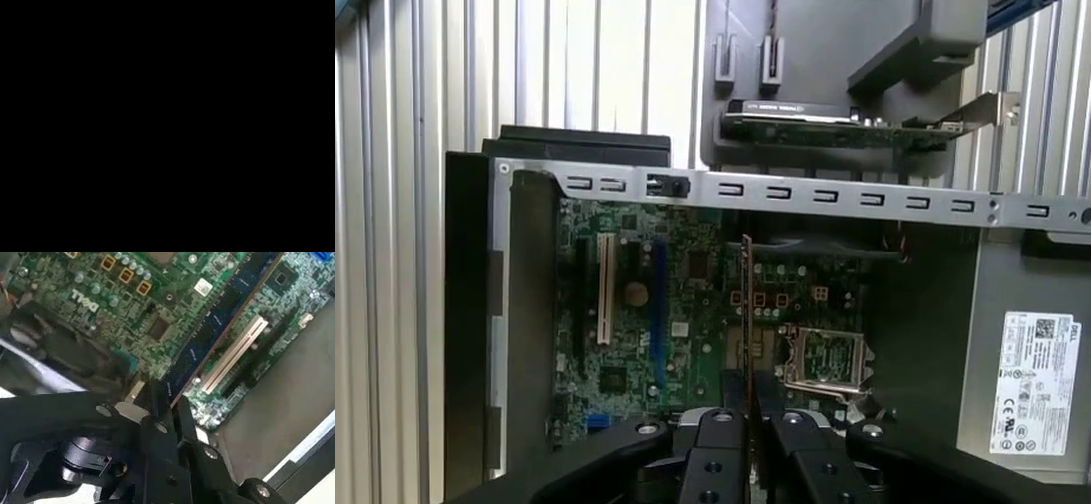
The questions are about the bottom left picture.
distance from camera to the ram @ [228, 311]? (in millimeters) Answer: 148 millimeters.
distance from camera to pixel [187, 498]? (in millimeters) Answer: 86 millimeters.
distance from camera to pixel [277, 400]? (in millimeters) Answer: 344 millimeters.
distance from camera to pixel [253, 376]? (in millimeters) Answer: 385 millimeters.
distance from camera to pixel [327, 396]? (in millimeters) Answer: 288 millimeters.
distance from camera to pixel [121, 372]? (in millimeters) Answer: 299 millimeters.
